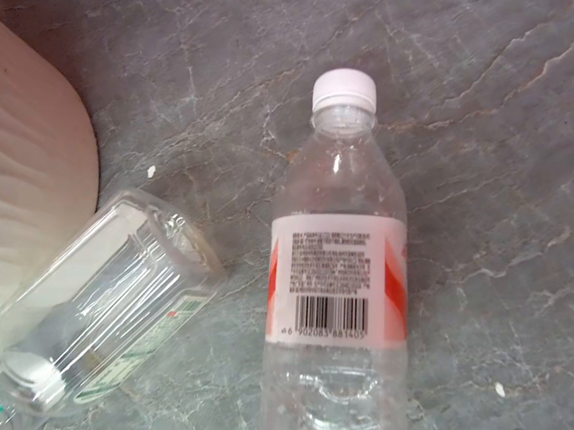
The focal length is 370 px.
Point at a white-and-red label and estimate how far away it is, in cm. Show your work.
Location: (339, 257)
Opposite edges: (270, 276), (406, 283)
Apparent size = √((406 − 270)² + (283 − 276)²) = 136 px
Real size ≈ 5.6 cm
Depth = focal length × real size ÷ apparent size = 370 × 5.6 ÷ 136 = 15.2 cm
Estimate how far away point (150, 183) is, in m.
0.239
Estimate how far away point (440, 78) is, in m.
0.216
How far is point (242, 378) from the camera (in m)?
0.208
